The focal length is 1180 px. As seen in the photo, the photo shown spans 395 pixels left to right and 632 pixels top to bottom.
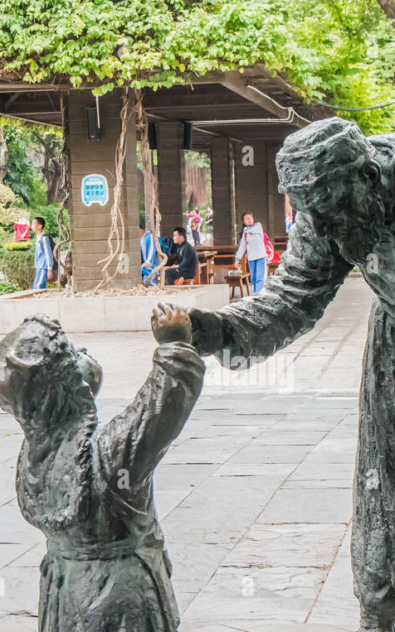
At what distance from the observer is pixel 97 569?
123 inches

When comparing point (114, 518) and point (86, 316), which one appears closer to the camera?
point (114, 518)

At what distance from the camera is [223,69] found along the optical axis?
48.2 feet

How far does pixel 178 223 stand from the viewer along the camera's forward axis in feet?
77.0

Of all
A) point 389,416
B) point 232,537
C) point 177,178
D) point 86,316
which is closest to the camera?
point 389,416

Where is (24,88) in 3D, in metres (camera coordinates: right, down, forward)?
(-2.31, -3.04, 16.16)

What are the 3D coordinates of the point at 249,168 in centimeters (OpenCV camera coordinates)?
(127, -359, 2907)

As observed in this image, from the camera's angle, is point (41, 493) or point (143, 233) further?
point (143, 233)

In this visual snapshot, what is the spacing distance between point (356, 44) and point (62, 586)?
20.2 meters

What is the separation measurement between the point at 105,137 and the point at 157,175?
6.47 m

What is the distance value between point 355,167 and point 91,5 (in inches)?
485

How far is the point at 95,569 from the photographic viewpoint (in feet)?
10.3

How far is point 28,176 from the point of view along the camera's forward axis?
40261 millimetres

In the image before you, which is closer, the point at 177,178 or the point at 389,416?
the point at 389,416

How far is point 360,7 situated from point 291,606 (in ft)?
58.7

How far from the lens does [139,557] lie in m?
3.16

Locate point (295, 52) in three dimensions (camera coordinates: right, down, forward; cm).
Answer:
(127, -342, 1557)

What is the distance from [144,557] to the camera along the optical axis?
3174mm

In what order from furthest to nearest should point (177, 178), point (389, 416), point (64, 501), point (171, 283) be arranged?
1. point (177, 178)
2. point (171, 283)
3. point (389, 416)
4. point (64, 501)

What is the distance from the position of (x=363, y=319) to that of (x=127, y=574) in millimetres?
13992

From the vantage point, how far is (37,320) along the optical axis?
315 cm

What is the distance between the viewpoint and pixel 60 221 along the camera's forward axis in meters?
17.9

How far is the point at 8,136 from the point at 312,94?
21.8 metres
